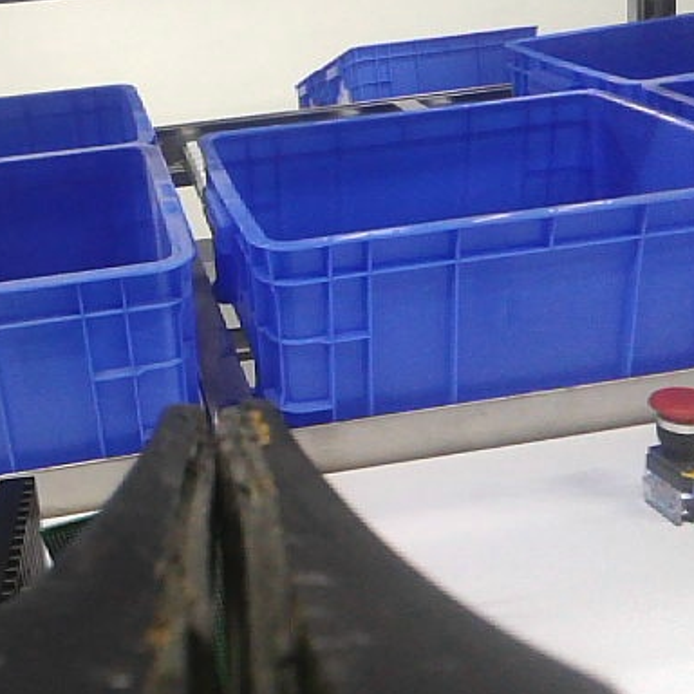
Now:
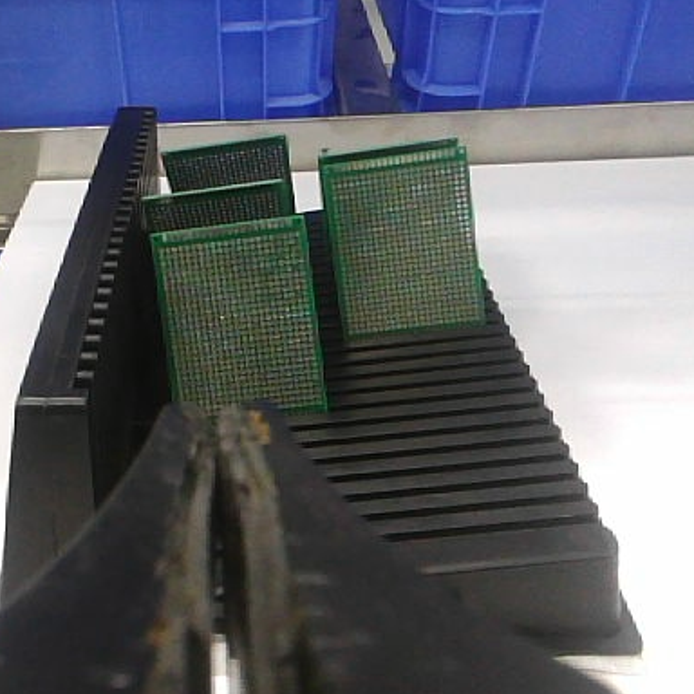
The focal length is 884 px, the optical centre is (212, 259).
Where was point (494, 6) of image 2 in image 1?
[329, 335]
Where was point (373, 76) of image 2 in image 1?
[239, 395]
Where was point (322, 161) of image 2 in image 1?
hidden
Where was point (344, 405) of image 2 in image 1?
out of view
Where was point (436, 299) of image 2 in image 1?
hidden
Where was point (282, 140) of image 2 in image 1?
hidden
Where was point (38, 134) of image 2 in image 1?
out of view
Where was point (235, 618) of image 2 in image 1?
on the gripper
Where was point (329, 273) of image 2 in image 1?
hidden
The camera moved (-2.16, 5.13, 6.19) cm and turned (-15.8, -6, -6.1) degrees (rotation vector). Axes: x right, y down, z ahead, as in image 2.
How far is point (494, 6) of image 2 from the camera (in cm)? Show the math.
Match in image 1: (329, 335)
Lens distortion: small
Without the rotation = (329, 335) rotated by (15.8, 6, 6.1) degrees = (432, 106)
Parallax in y = 106 - 6 = 100 px
Pixels from centre = 106 - 259 = -153 px
Depth = (focal length * move down - pixels from centre * move ahead) / parallax = (884 * 5.13 - (-153) * 6.19) / 100 = (4534.92 - (-947.07)) / 100 = 5481.99 / 100 = 54.8 cm
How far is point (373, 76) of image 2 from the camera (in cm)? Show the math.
Match in image 1: (239, 395)
Lens distortion: small
Without the rotation = (239, 395) rotated by (15.8, 6, 6.1) degrees = (331, 157)
Parallax in y = 157 - 76 = 81 px
Pixels from centre = 157 - 259 = -102 px
Depth = (focal length * move down - pixels from centre * move ahead) / parallax = (884 * 5.13 - (-102) * 6.19) / 81 = (4534.92 - (-631.38)) / 81 = 5166.3 / 81 = 63.8 cm
